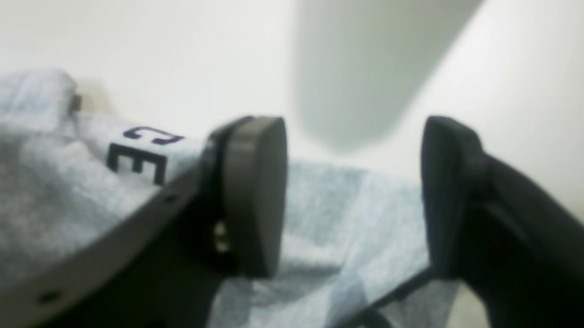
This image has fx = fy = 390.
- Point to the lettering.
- column 140, row 154
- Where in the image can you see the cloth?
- column 335, row 223
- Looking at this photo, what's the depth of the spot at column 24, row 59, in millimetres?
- 273 millimetres
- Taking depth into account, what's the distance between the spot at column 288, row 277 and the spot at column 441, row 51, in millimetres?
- 160 millimetres
